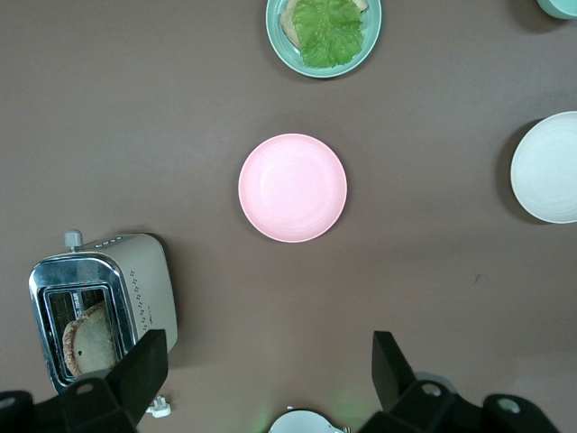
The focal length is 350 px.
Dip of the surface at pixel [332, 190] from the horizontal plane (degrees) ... 23
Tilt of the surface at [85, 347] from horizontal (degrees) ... 71
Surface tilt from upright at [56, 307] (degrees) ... 71
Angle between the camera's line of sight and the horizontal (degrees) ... 82
